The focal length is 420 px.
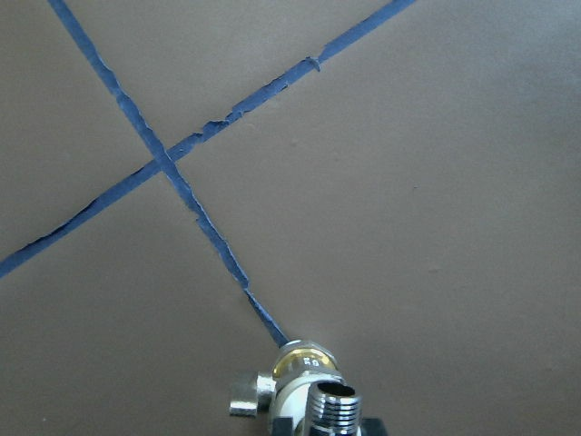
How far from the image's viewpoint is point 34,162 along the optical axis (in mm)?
295

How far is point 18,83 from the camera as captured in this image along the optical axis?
0.304 m

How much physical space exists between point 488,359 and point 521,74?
0.195 metres

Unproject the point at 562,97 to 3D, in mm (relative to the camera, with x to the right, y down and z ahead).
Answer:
(188, -83, 290)

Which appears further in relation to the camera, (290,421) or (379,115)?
(379,115)

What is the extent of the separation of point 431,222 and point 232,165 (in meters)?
0.140

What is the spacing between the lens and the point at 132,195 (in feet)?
0.951

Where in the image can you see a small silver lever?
(242, 401)

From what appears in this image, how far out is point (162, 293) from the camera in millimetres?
280

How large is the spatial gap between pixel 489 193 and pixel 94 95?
284 millimetres

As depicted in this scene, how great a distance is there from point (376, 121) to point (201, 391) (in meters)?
0.215

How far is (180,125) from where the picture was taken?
0.970 ft

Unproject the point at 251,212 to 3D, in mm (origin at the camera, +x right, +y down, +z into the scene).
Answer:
(-27, -3, 286)

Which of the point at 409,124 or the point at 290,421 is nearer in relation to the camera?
the point at 290,421

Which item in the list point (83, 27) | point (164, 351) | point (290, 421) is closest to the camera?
point (290, 421)

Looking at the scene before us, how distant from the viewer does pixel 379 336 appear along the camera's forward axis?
27.2 cm

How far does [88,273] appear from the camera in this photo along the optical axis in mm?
283

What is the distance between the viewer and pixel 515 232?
0.279 meters
